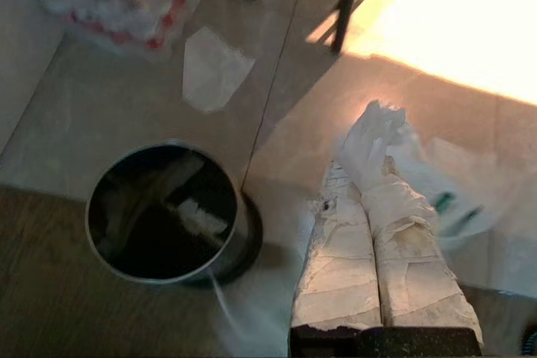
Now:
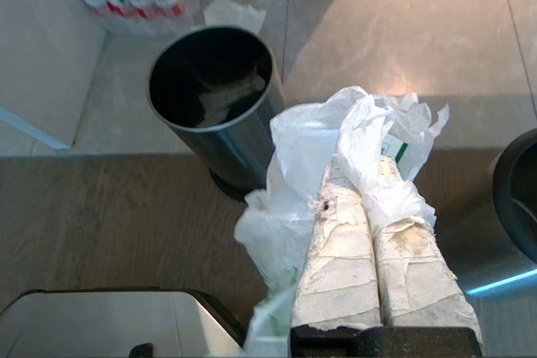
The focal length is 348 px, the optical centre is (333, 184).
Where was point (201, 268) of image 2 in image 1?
[118, 350]
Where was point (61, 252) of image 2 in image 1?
out of view
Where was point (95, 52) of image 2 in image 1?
[47, 58]
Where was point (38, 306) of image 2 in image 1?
out of view
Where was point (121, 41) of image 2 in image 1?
[82, 50]
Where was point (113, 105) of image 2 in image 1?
[56, 129]
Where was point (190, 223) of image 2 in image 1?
[117, 295]
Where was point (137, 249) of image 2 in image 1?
[49, 313]
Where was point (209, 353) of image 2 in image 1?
out of view
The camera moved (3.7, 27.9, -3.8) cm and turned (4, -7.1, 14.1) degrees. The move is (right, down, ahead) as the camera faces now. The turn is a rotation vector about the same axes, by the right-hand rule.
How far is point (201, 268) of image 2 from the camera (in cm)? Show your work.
Same point in image 1: (118, 350)
Lens distortion: small
Without the rotation = (118, 350) rotated by (-4, 7.1, -14.1) degrees = (214, 412)
Shift in y = 412 - 268 = 144 px
Pixels from centre = 412 - 184 = 228 px
Depth = (focal length * move down - pixels from centre * move ahead) / shift = (348 * 27.9 - 228 * (-3.8)) / 144 = (9709.2 - (-866.4)) / 144 = 10575.6 / 144 = 73.4 cm
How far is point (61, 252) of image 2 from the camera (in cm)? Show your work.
Same point in image 1: out of view, so can't triangulate
Depth by eye ~ 75.9 cm
